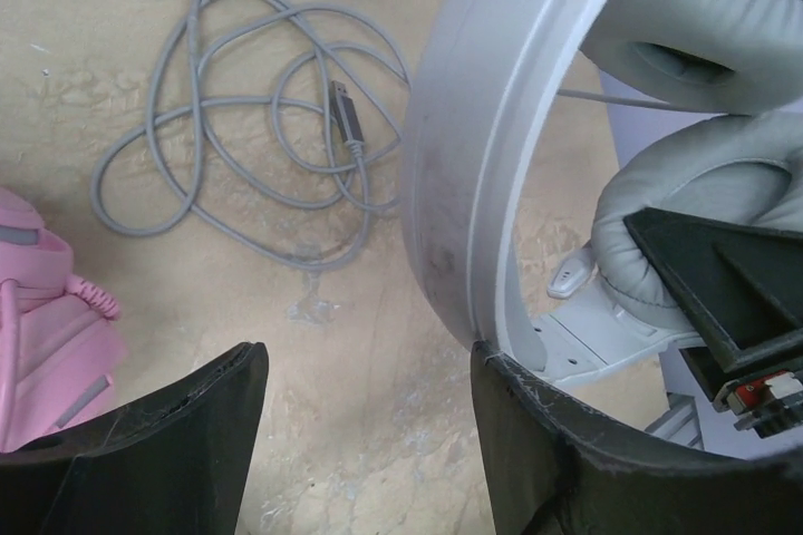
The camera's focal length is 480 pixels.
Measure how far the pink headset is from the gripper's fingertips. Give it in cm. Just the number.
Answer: 13.7
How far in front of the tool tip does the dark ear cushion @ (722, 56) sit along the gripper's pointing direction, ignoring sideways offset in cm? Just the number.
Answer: 7.4
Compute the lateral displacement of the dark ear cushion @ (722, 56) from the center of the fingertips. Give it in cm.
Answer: right 11.5
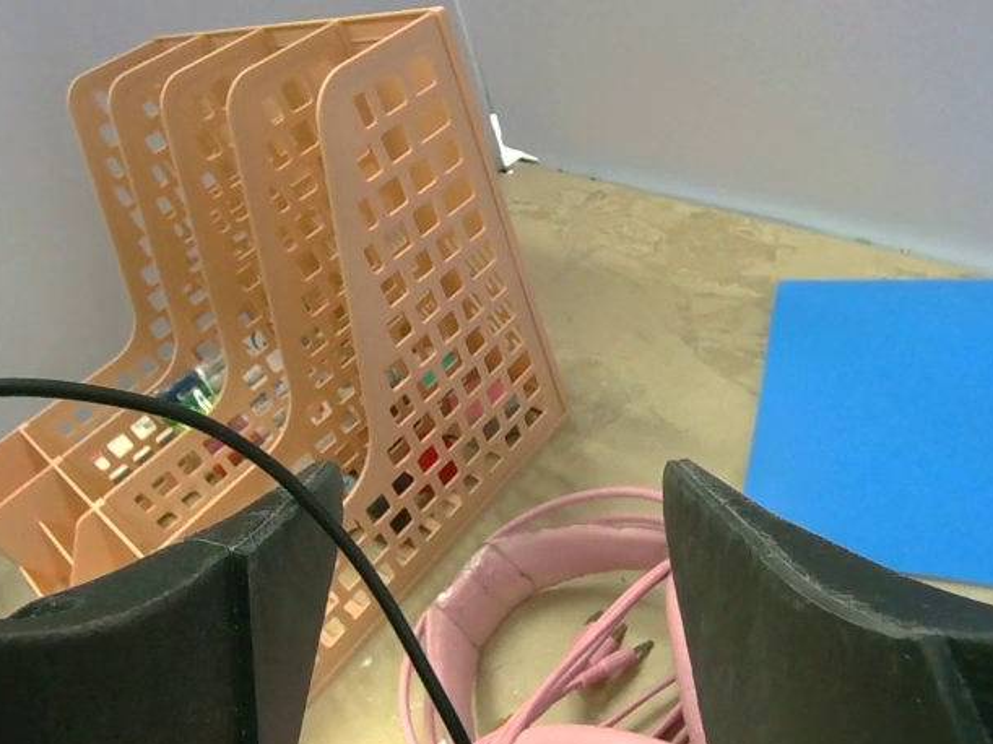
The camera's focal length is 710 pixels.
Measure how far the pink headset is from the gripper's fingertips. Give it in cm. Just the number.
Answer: 24.0
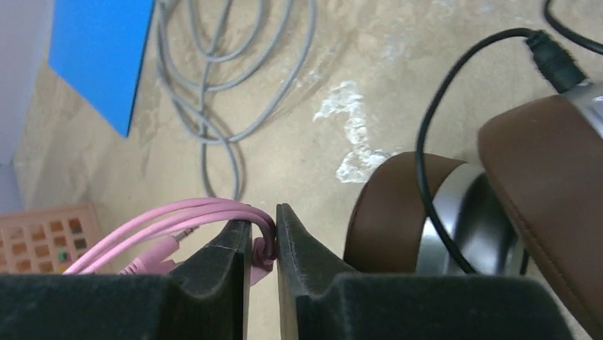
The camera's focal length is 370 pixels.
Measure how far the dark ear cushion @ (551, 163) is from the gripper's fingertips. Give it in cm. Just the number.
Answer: 9.6
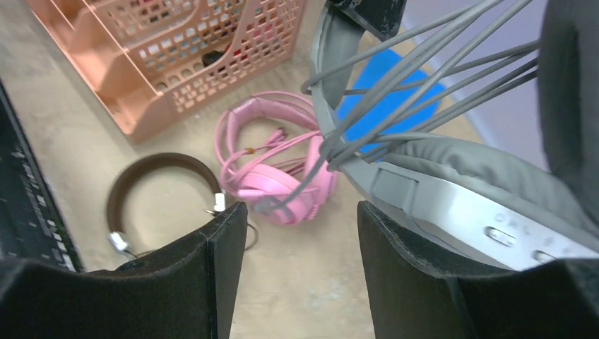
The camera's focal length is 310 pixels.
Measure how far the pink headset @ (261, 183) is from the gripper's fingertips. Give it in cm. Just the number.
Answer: 24.9
